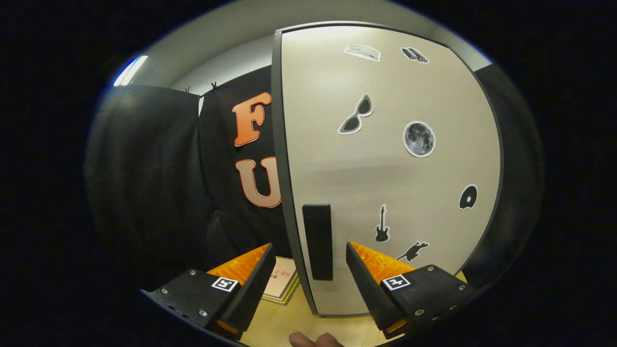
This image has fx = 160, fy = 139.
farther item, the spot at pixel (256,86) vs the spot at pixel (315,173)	the spot at pixel (256,86)
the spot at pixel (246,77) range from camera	29in
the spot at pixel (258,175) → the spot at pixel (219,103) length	26in
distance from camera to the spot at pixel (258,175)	30in
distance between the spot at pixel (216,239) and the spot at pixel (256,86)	43in
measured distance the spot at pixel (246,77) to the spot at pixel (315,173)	41in
